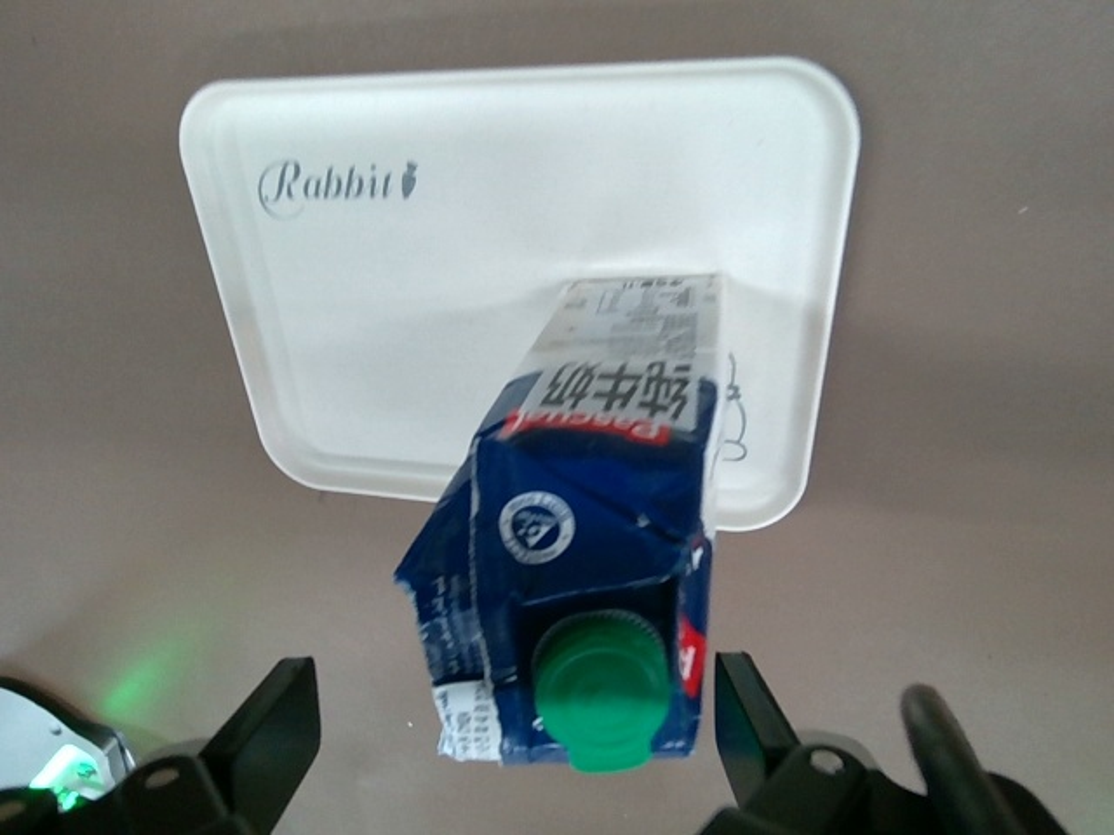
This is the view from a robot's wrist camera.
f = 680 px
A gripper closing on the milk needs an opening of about 6.4 cm.
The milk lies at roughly 15.2 cm from the camera.
